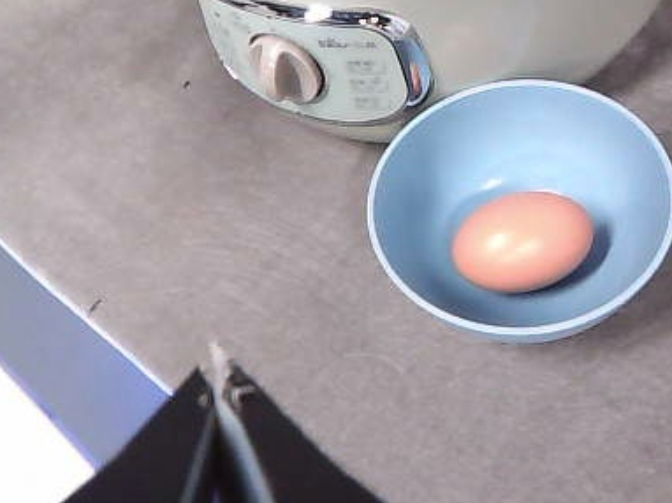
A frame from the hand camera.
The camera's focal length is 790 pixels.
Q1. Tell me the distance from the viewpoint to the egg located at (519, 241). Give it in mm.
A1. 337 mm

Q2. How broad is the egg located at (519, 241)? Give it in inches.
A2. 1.6 in

